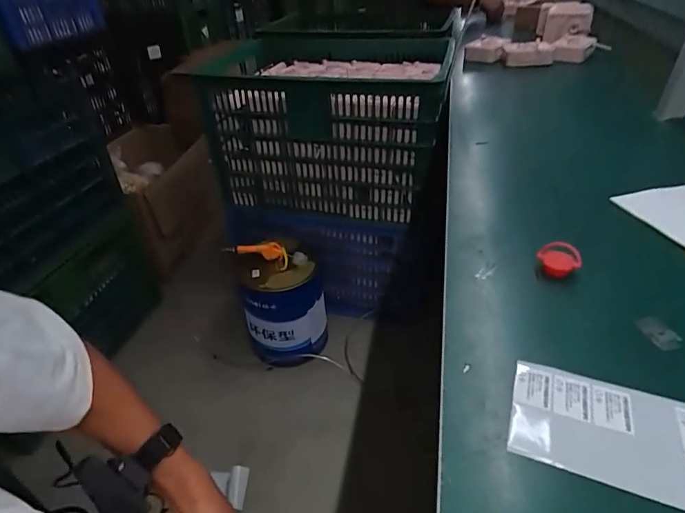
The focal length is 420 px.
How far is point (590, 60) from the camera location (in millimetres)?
1207

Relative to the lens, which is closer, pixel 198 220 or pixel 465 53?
pixel 465 53

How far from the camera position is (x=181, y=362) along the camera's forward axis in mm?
1255

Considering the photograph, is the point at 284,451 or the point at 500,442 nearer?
the point at 500,442

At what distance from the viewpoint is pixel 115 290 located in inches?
49.17

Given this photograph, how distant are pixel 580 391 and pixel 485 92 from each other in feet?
3.467

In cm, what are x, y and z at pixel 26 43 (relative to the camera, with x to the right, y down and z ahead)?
(-97.4, -65.6, 128.1)

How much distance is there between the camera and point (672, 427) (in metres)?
0.340

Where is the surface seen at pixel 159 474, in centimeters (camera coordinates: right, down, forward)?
(-17.1, 20.3, 38.9)

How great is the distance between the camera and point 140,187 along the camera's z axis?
5.132ft

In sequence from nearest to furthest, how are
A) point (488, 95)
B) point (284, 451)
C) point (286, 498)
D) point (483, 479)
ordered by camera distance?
point (483, 479), point (286, 498), point (284, 451), point (488, 95)

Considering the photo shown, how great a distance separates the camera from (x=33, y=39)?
1315mm

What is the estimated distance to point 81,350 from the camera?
14.74 inches

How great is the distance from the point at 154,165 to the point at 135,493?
1.428 meters

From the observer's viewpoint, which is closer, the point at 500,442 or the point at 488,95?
the point at 500,442

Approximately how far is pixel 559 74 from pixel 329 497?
1229mm

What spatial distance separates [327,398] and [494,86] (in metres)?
0.994

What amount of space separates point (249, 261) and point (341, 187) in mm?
320

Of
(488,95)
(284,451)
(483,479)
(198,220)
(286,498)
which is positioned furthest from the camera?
(198,220)

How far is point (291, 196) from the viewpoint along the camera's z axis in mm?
1175

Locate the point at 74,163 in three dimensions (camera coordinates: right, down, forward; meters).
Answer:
(-0.667, -0.233, 1.036)

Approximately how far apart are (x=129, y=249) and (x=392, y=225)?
0.799m

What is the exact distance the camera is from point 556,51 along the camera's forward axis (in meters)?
1.168
